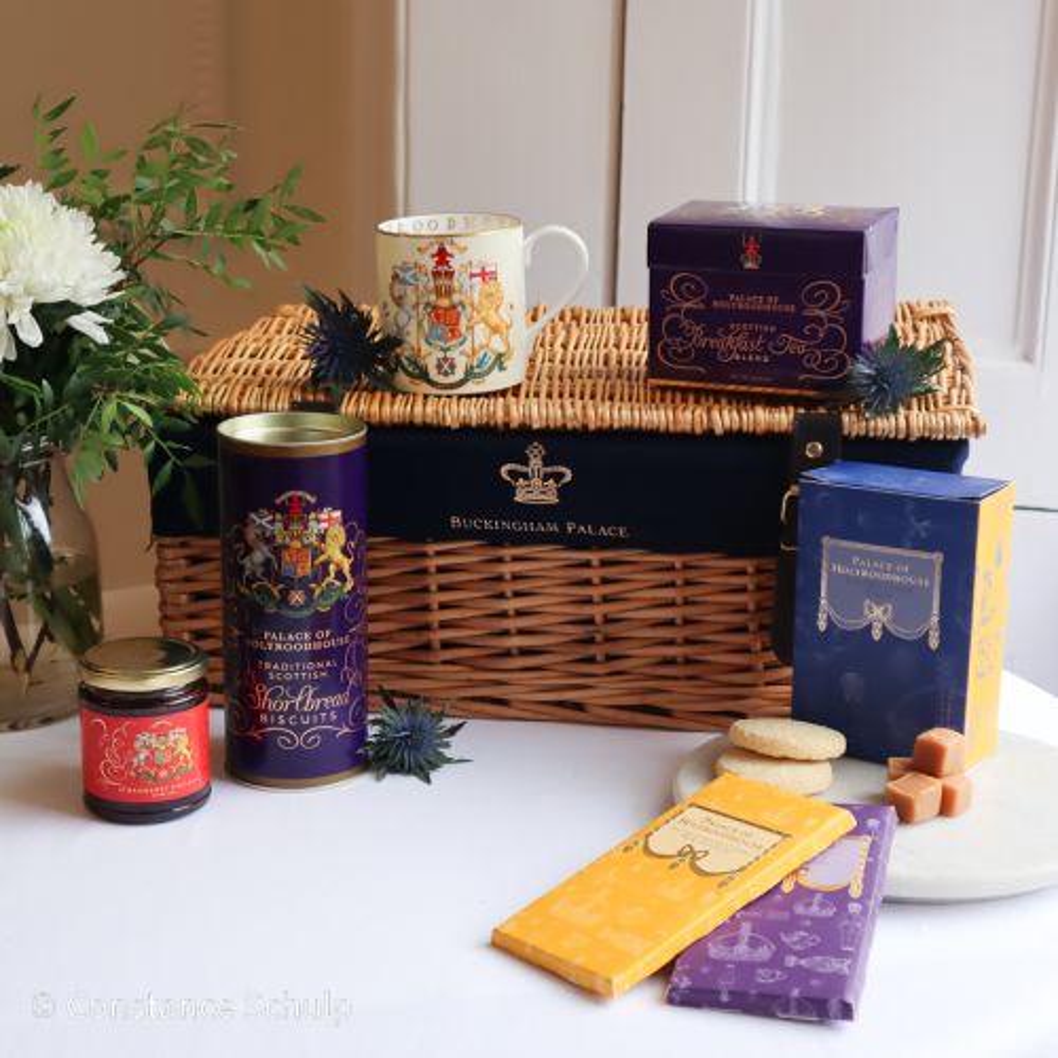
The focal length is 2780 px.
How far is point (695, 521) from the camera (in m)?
1.404
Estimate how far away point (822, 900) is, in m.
1.229
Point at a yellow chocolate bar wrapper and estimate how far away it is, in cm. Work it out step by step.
Position in the image: (671, 885)
Edge pixels: (519, 957), (832, 805)
Size in pixels = sqrt((832 - 519)^2 + (957 - 805)^2) = 348 px
Real size: about 15.5 cm
Depth = focal length * real size / size in pixels = 2780 * 15.5 / 348 = 123.8 cm
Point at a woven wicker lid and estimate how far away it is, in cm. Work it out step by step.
Position in the image: (585, 384)
Edge pixels: (191, 371), (972, 390)
Size in pixels = sqrt((972 - 191)^2 + (390 - 371)^2) = 781 px
Real size: about 40.5 cm
Depth = focal length * real size / size in pixels = 2780 * 40.5 / 781 = 144.2 cm
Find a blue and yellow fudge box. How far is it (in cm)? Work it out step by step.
Position in the image: (900, 606)
Edge pixels: (900, 468), (902, 754)
Size in pixels = sqrt((902 - 900)^2 + (754 - 468)^2) = 286 px
Real size: about 13.8 cm
Depth = focal length * real size / size in pixels = 2780 * 13.8 / 286 = 134.1 cm
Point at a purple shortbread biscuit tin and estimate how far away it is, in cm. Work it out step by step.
Position in the image: (295, 595)
Edge pixels: (290, 413), (295, 786)
Size in pixels = sqrt((295 - 290)^2 + (786 - 413)^2) = 373 px
Real size: about 18.0 cm
Depth = focal length * real size / size in pixels = 2780 * 18.0 / 373 = 134.2 cm
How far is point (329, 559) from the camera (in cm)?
133.6
